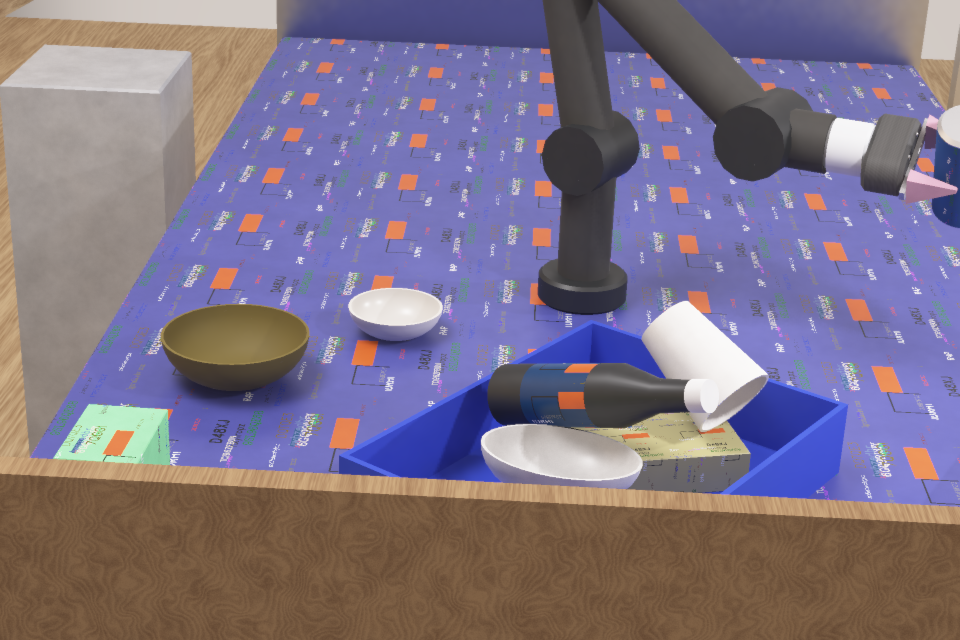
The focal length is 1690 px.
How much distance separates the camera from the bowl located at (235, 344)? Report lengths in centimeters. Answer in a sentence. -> It's about 186 cm away.
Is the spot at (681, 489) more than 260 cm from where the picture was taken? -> Nope
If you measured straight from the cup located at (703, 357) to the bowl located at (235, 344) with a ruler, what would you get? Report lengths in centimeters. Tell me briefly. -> 54 cm
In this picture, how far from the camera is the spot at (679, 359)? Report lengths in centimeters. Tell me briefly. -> Looks like 161 cm.
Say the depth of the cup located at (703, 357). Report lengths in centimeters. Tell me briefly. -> Somewhere near 160 cm.
